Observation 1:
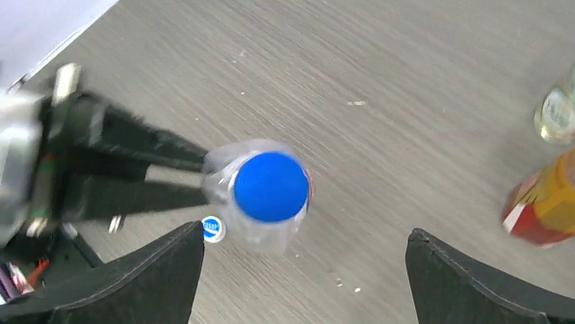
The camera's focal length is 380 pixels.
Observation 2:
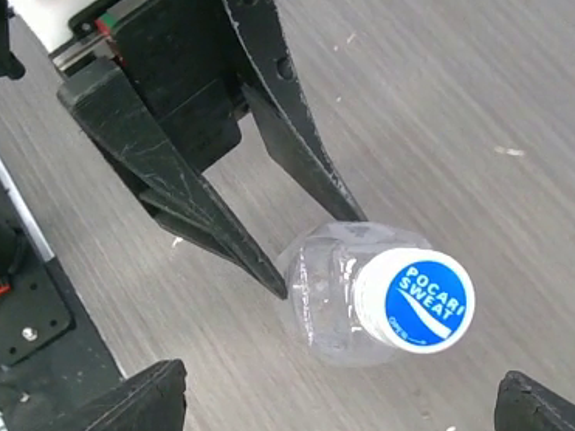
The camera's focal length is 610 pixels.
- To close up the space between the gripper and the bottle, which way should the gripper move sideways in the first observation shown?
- right
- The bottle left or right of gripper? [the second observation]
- right
